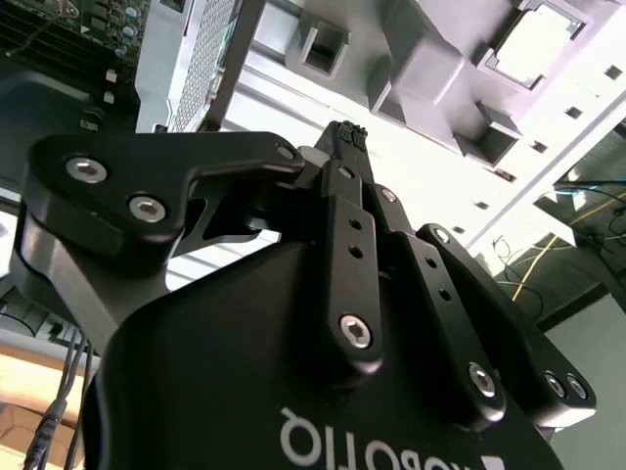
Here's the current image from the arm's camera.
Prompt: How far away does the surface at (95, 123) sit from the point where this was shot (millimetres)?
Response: ~320 mm

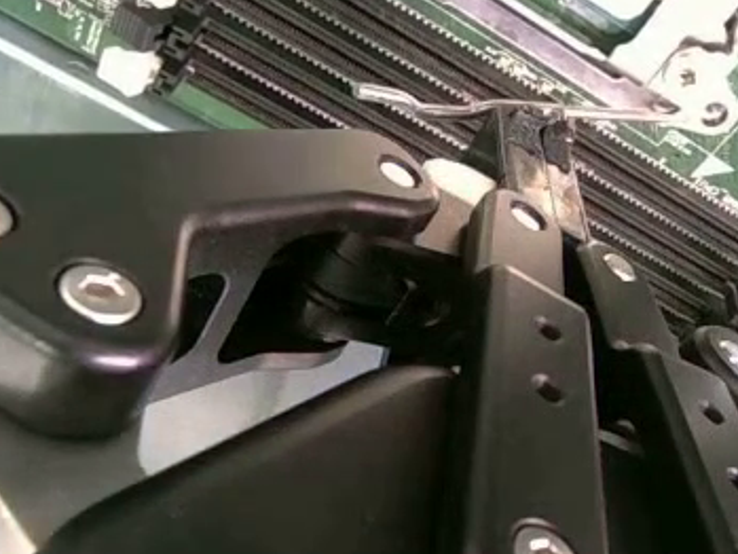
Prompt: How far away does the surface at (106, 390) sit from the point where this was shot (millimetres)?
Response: ~74 mm

